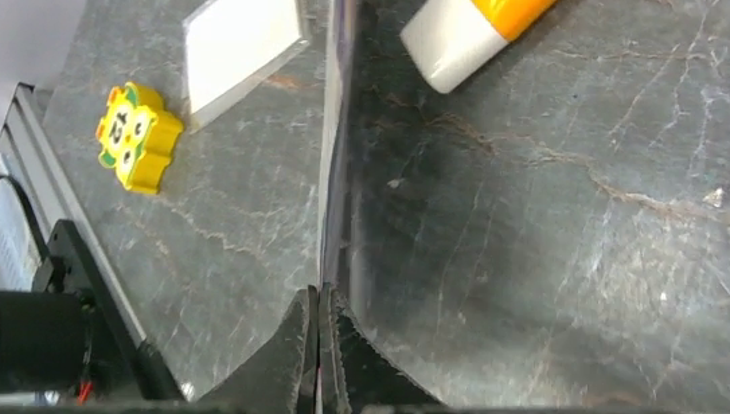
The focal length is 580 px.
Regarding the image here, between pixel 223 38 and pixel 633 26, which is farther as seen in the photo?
pixel 223 38

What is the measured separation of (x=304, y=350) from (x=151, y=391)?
246 millimetres

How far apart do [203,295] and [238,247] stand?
3.6 cm

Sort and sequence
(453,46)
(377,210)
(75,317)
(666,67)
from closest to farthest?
(666,67)
(453,46)
(377,210)
(75,317)

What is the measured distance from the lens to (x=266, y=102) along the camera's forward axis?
0.286 m

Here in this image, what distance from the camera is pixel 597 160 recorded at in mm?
179

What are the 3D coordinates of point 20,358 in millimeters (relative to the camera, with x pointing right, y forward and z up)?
(-193, 308, -85)

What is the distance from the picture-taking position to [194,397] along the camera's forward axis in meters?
0.289

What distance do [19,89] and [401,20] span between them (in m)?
0.469

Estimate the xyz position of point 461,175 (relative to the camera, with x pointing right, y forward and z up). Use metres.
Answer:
(0.034, 0.208, 0.011)

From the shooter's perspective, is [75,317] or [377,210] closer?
[377,210]

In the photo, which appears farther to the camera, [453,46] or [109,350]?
[109,350]

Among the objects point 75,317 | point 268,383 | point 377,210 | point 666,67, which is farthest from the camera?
point 75,317

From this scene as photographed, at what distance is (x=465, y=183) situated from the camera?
0.678 feet

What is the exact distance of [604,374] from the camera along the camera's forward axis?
16.7cm

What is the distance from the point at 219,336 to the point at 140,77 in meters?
0.196

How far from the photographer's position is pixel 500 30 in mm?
190

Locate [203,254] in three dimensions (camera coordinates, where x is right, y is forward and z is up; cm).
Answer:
(-8.6, 30.2, -2.5)

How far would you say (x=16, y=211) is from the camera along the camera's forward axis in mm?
492

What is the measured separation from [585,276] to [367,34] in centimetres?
13.6

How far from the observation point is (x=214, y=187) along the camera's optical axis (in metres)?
0.305

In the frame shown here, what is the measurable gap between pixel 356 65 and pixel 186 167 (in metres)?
0.130

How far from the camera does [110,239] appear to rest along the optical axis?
0.374m
